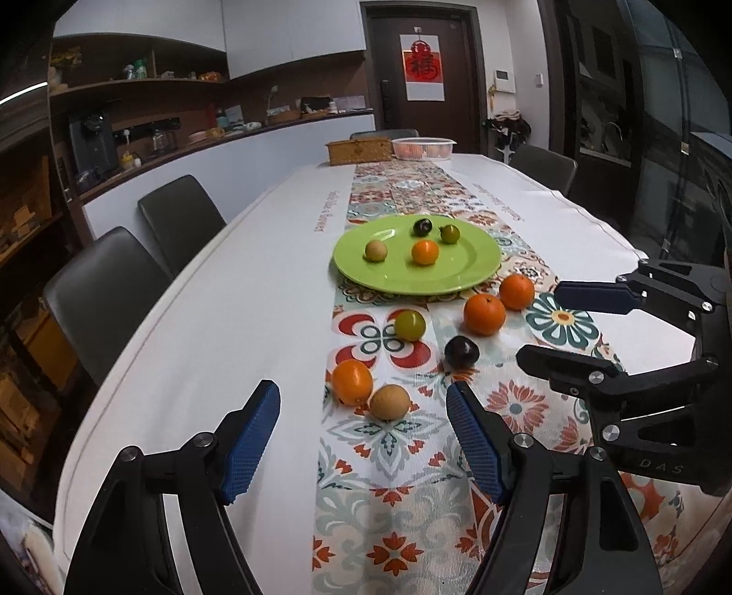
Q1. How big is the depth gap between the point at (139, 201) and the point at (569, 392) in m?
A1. Relative to the camera, the point at (139, 201) is deeper than the point at (569, 392) by 0.623m.

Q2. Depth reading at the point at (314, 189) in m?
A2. Looking through the camera, the point at (314, 189) is about 0.751m away.

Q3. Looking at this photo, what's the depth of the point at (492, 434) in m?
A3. The camera sees the point at (492, 434) at a depth of 0.078m.

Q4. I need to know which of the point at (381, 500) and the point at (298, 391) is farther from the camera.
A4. Between the point at (381, 500) and the point at (298, 391), the more distant from the lens is the point at (298, 391).

